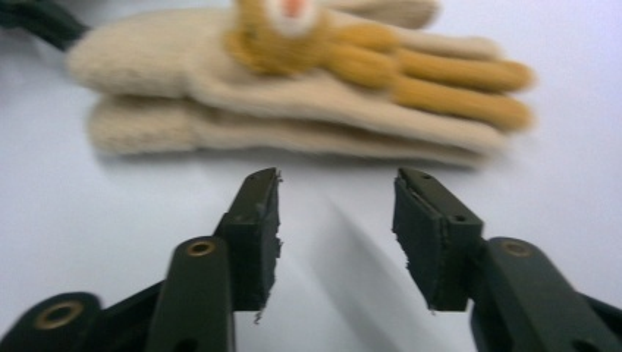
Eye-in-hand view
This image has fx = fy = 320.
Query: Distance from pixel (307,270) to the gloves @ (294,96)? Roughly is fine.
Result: Pixel (307,270) lies at a distance from the gloves @ (294,96) of about 0.07 m.
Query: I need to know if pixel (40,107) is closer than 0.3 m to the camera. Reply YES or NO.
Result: YES
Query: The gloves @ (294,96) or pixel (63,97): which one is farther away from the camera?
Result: Measured from the camera, the farther of the gloves @ (294,96) and pixel (63,97) is pixel (63,97).
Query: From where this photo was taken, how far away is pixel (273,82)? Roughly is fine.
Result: From the viewpoint of this photo, pixel (273,82) is 0.13 m away.
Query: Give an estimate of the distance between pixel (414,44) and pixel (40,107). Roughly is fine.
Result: The distance separating pixel (414,44) and pixel (40,107) is roughly 0.20 m.
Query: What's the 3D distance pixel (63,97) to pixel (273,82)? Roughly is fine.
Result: The actual distance between pixel (63,97) and pixel (273,82) is close to 0.14 m.
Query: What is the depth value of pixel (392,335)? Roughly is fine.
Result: Pixel (392,335) sits 0.11 m from the camera.
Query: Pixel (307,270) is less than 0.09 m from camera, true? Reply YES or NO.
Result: NO
